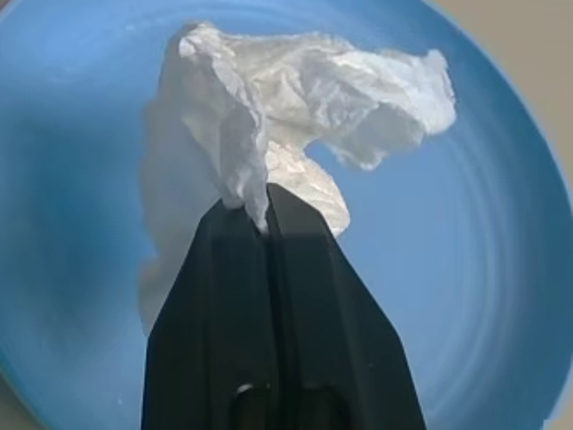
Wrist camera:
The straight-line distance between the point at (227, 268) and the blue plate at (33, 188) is 11cm.
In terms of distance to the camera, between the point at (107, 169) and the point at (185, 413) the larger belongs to the point at (107, 169).
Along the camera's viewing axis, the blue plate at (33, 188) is 19cm out.
